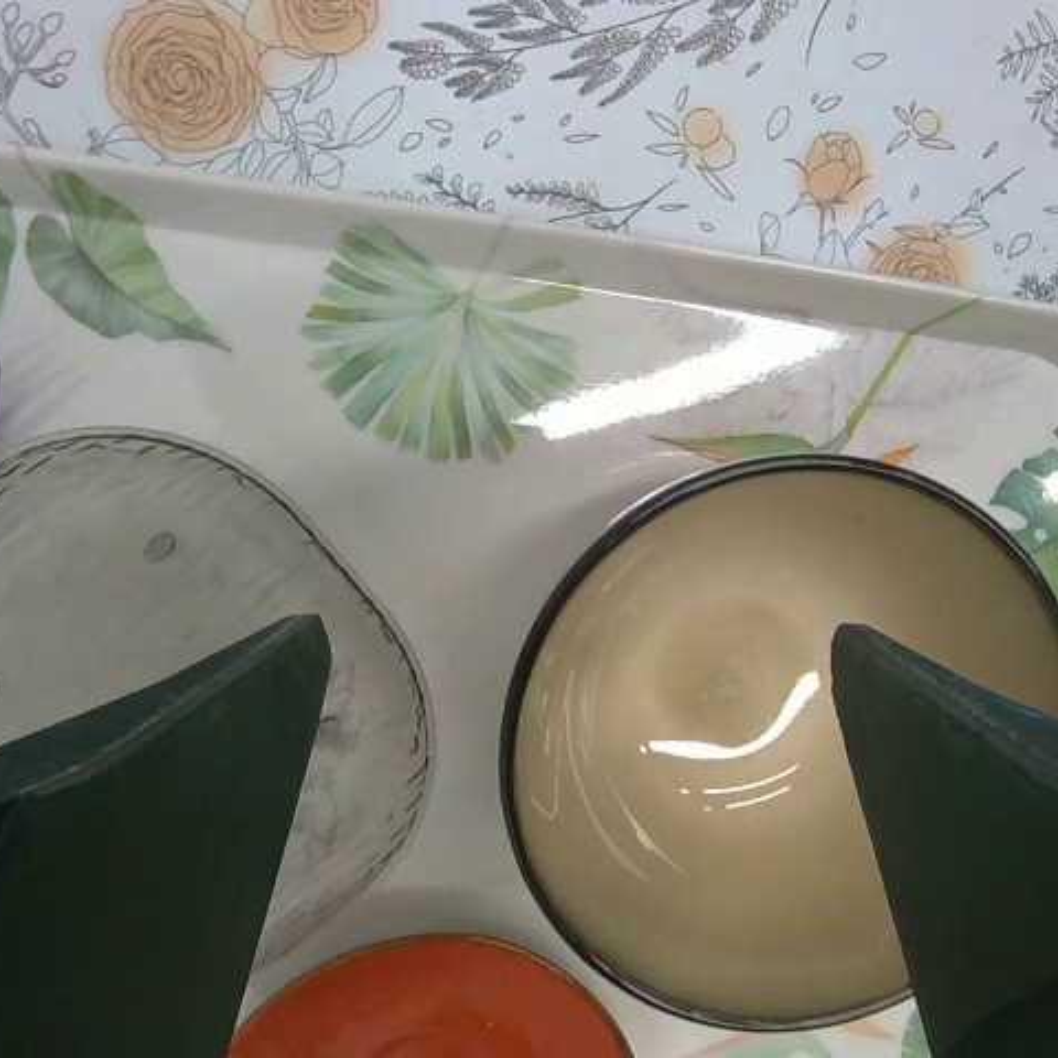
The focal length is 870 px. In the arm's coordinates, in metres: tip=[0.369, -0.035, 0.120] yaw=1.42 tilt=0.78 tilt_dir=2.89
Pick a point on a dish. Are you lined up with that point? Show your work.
Dish: pixel (686, 827)
Spot straight below the gripper: (564, 613)
Gap right in the picture ≈ 0.035 m
Gap up in the picture ≈ -0.065 m
Picture right, in the arm's axes = (cos(yaw), sin(yaw)) = (cos(1.42), sin(1.42)) = (0.150, 0.989)
Picture up, in the arm's axes = (-sin(yaw), cos(yaw)) = (-0.989, 0.150)
Move = gap right * picture right + gap up * picture up = 0.035 * (0.150, 0.989) + (-0.065) * (-0.989, 0.150) = (0.070, 0.025) m
New position = tip + move = (0.369, -0.035) + (0.070, 0.025) = (0.439, -0.010) m
Distance to move = sqrt(0.070^2 + 0.025^2) = 0.074 m
Lined up (within 0.02 m)? 0.074 >= 0.02, so no
